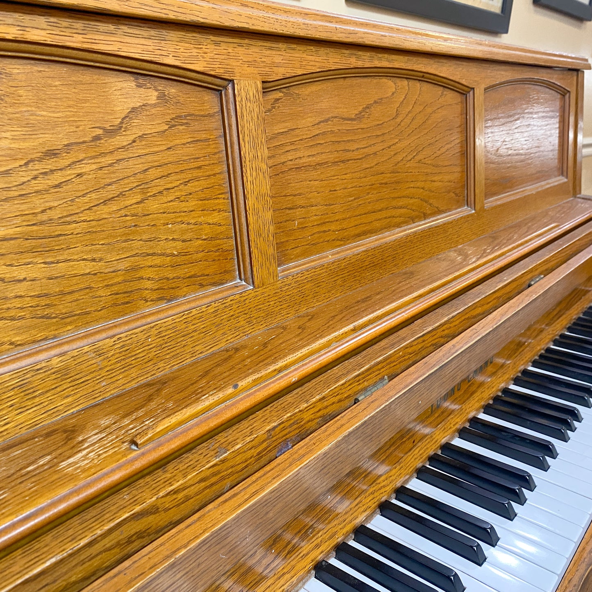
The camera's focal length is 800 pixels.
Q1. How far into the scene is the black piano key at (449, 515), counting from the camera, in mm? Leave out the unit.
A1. 604

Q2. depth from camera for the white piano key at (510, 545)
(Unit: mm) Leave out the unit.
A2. 588

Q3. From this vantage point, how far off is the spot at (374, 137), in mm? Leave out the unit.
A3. 707

